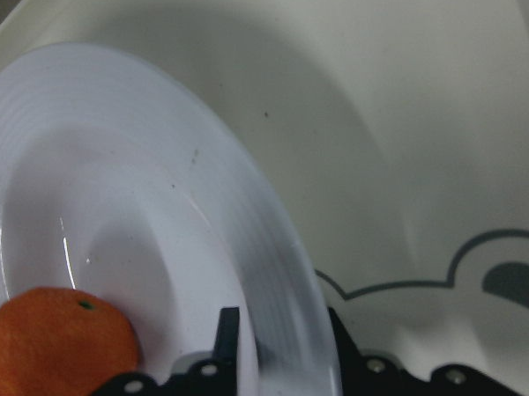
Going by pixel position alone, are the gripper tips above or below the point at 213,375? The gripper tips appear above the point at 213,375 in the 2D image.
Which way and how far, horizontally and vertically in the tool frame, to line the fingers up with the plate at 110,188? Shift 7.6 centimeters to the left and 5.2 centimeters up.
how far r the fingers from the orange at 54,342 8.8 centimeters away.
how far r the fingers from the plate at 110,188 10.0 centimeters away.
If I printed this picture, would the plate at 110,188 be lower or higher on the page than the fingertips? The plate at 110,188 is higher in the picture.
